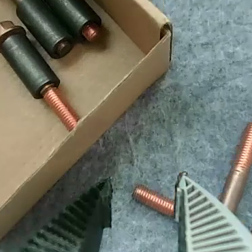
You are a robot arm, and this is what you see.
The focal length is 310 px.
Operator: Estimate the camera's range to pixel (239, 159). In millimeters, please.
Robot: 160 millimeters
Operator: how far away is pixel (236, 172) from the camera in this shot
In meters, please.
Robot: 0.158 meters
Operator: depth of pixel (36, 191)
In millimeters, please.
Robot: 159 millimeters
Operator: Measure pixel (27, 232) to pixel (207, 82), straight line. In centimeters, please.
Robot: 13.7 centimeters
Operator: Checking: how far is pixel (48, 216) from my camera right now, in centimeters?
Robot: 18.0 centimeters
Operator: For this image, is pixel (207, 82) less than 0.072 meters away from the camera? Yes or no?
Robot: No
